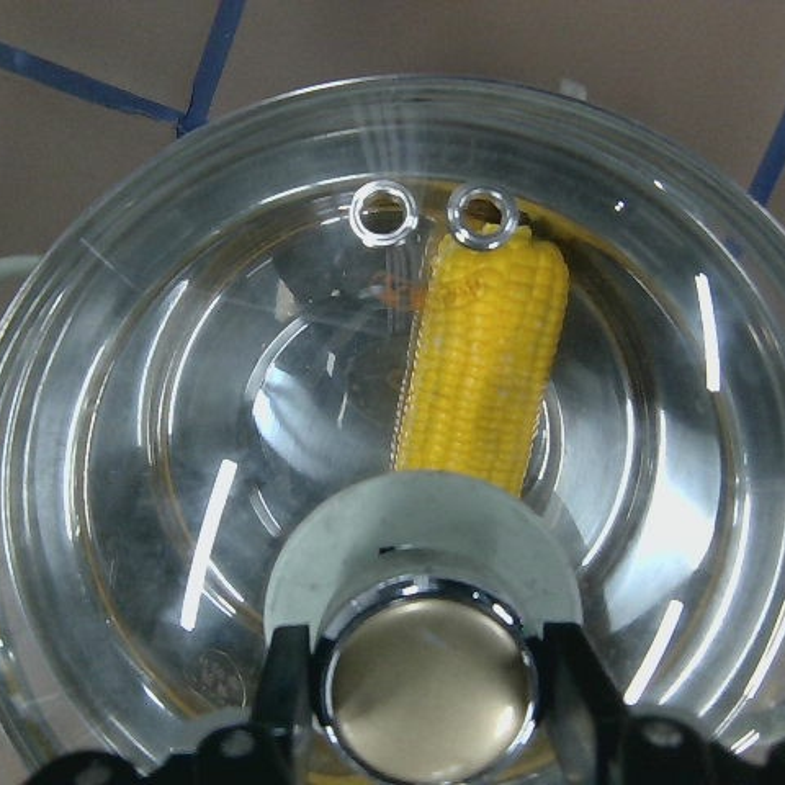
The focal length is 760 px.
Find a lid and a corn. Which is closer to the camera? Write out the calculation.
Lid: pixel (193, 372), depth ≈ 27.6 cm
Corn: pixel (494, 303), depth ≈ 24.7 cm
Compare the depths: 24.7 < 27.6
Closer to the camera: corn
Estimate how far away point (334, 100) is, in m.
0.196
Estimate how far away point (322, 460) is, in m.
0.310
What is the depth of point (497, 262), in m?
0.245
